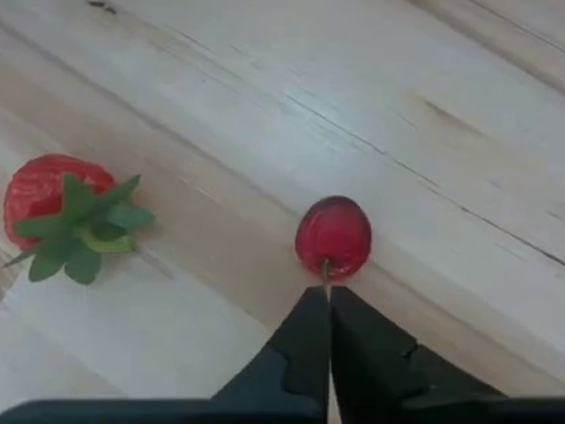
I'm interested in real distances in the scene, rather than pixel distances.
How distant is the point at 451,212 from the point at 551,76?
0.053 meters

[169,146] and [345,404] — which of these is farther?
[169,146]

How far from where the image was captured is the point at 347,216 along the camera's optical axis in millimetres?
129

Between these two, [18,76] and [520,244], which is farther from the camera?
[18,76]

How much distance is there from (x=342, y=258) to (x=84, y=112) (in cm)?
10.0

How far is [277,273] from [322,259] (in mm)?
18

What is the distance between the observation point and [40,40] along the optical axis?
0.157 metres

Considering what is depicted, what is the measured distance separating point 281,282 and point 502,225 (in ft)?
0.231

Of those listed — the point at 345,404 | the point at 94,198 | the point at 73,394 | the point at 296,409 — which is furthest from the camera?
the point at 73,394

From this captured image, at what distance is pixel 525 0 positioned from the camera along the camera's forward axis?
143 mm

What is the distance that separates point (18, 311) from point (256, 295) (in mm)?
81

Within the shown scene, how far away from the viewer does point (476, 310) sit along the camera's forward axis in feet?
0.441

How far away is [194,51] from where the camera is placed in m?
0.151

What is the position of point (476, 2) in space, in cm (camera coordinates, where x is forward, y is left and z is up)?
(14.4, -6.2, 6.7)

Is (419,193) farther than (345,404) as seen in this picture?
Yes

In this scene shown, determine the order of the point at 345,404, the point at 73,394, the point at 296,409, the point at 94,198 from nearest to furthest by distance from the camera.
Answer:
the point at 296,409 < the point at 345,404 < the point at 94,198 < the point at 73,394

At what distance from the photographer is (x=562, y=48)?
14.0cm

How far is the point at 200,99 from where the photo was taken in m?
0.149

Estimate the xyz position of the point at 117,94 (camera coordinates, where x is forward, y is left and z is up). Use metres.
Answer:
(0.152, 0.056, 0.040)

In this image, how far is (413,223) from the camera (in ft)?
0.455

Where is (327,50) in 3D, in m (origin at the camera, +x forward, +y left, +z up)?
(0.147, -0.015, 0.053)

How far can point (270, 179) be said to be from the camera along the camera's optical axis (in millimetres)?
144

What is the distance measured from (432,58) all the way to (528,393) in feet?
0.351
